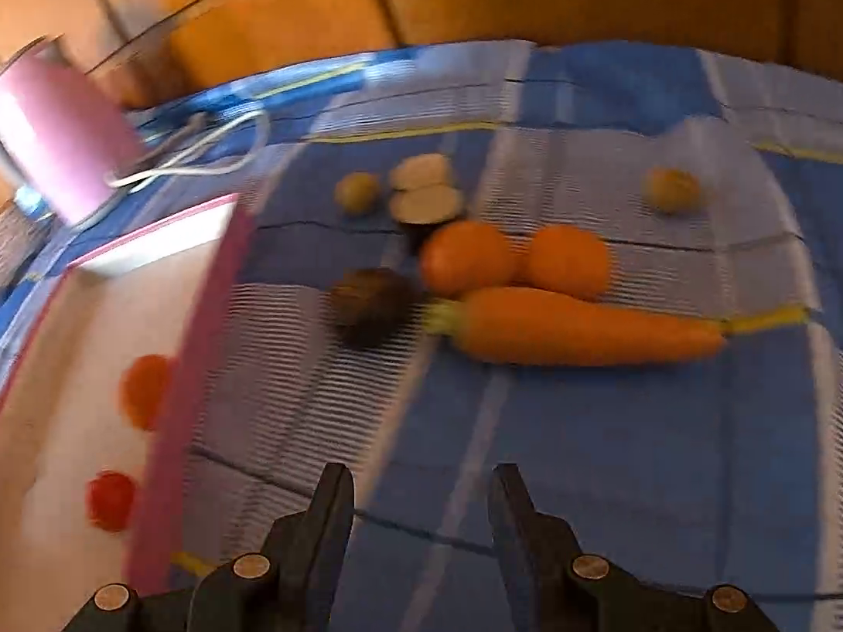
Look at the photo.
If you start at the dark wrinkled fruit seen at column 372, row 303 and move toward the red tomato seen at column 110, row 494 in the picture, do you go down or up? down
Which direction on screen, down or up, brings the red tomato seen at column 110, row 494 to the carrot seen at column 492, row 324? up
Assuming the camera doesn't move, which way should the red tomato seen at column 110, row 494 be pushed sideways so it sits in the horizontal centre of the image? right
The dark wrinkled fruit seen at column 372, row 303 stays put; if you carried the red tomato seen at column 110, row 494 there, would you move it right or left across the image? right
